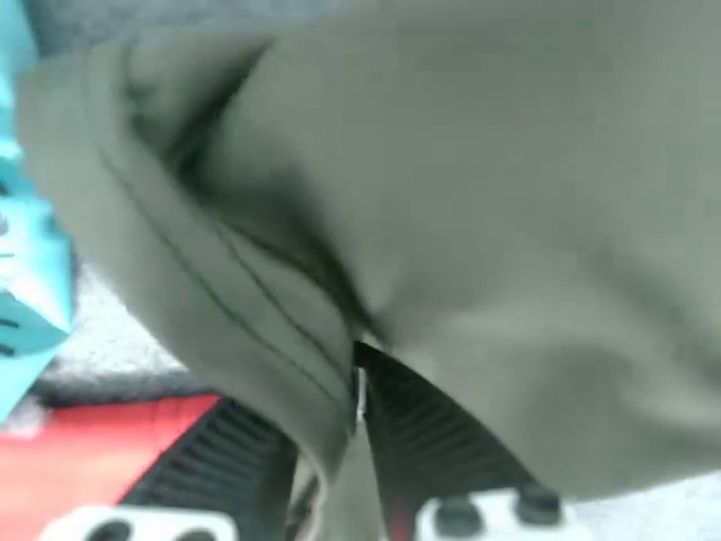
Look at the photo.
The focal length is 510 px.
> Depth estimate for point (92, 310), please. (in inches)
5.2 inches
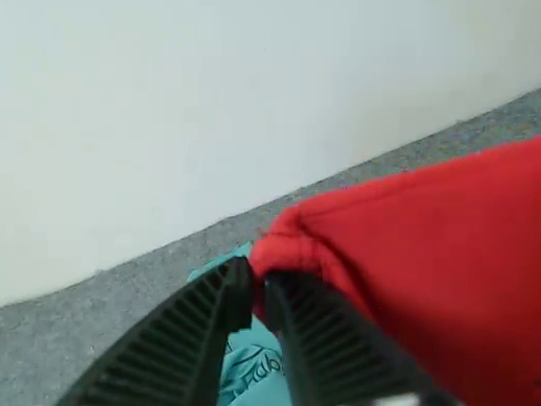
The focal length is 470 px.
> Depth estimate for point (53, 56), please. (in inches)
16.4 inches
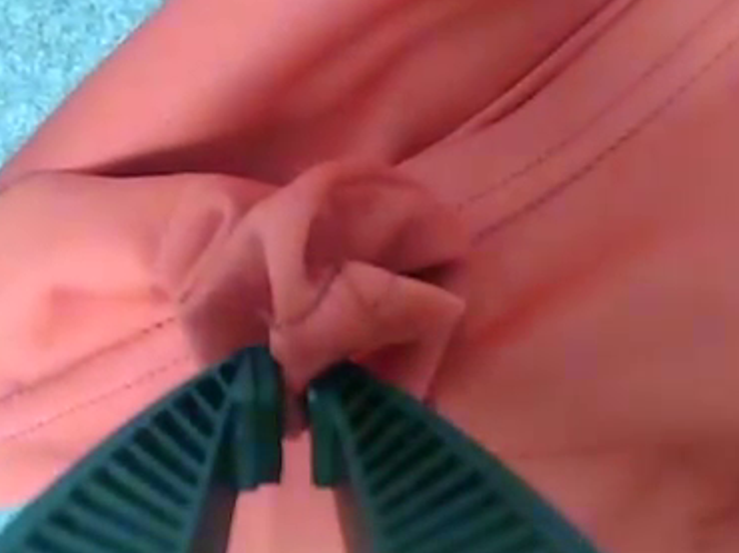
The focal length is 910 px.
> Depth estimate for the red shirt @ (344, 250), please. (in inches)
5.5 inches
